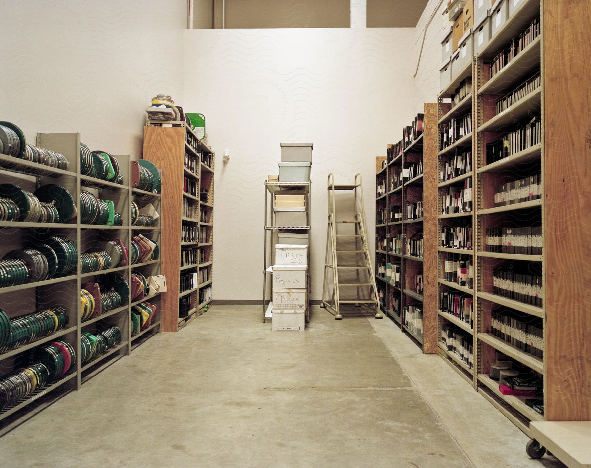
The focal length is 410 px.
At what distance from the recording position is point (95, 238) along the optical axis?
3498 millimetres

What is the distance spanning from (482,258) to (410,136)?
2.18m

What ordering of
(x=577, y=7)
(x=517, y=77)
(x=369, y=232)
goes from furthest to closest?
(x=369, y=232) → (x=517, y=77) → (x=577, y=7)

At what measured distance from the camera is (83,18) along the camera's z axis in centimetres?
342

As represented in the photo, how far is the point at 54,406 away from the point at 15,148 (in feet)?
5.03

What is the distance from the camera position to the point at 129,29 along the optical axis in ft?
14.3

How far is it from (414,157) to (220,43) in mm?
3799

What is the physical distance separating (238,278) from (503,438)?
469cm

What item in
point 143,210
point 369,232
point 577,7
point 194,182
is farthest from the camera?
point 369,232

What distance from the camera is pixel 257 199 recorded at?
6328 millimetres

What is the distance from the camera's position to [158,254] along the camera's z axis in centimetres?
433

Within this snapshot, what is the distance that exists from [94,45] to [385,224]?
392 cm

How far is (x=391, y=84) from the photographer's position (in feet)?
20.8

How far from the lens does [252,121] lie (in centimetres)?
636

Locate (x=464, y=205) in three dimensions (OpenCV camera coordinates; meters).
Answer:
(1.32, -0.22, 3.17)

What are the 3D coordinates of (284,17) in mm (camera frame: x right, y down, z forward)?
(-172, -3508, 6551)

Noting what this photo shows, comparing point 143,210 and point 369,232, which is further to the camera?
point 369,232

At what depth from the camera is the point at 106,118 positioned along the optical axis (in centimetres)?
395

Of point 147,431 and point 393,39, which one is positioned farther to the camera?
point 393,39

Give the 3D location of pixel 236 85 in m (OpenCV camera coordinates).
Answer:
(-0.93, -2.34, 6.36)

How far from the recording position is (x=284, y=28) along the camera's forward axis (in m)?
6.41

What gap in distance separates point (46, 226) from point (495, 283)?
2839 mm

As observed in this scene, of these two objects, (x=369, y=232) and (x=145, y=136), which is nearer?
(x=145, y=136)
